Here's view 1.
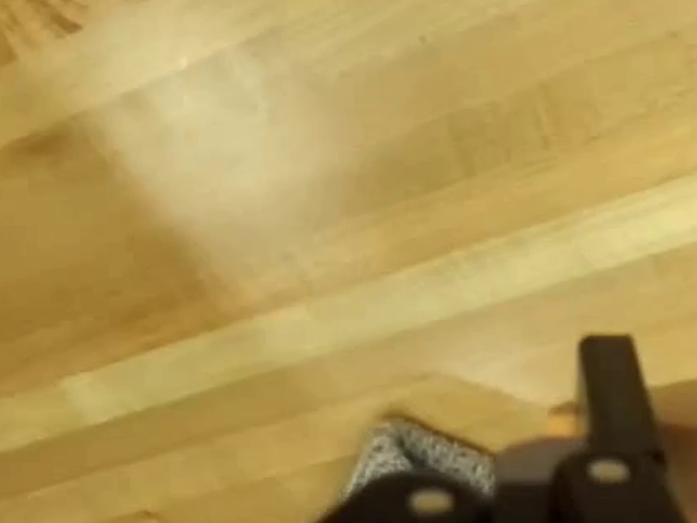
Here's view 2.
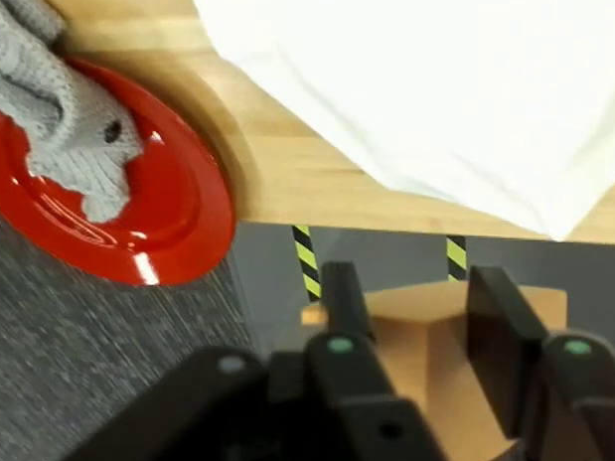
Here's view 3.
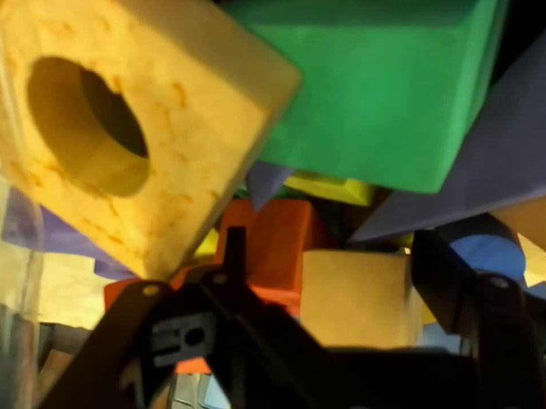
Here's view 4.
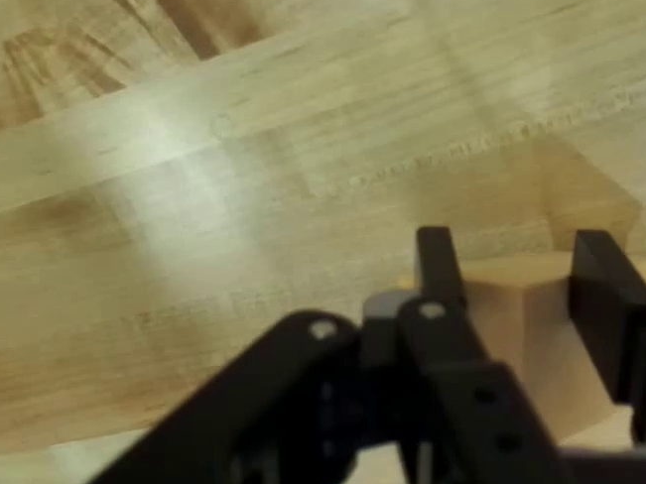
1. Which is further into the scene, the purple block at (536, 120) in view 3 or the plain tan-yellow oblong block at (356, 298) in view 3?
The plain tan-yellow oblong block
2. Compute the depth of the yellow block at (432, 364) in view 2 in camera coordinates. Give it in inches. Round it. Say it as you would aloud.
Six inches
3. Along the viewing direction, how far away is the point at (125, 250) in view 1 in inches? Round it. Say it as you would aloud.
Twenty inches
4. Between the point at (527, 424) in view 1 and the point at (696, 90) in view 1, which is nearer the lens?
The point at (696, 90) in view 1
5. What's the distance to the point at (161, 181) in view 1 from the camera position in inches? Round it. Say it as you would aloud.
Nineteen inches
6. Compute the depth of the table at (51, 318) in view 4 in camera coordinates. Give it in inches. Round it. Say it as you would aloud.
Twelve inches
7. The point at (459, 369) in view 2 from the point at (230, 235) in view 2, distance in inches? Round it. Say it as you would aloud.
Nineteen inches
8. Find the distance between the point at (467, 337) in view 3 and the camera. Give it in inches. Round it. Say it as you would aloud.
Five inches
